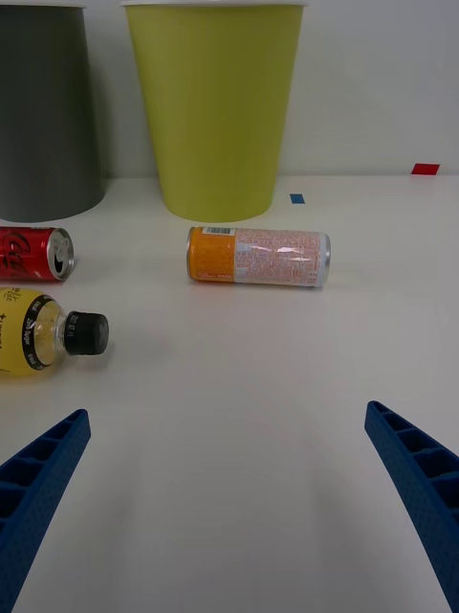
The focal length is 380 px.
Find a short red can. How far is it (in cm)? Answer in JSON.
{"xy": [19, 254], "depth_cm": 35.5}
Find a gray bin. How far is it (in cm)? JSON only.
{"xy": [48, 144], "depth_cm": 45.6}
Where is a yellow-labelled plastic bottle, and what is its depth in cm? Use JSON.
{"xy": [31, 330], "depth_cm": 25.2}
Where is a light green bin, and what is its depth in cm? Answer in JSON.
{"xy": [215, 97], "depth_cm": 39.8}
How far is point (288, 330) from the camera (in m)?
0.326
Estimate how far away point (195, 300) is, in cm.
36.2
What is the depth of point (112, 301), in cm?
36.0
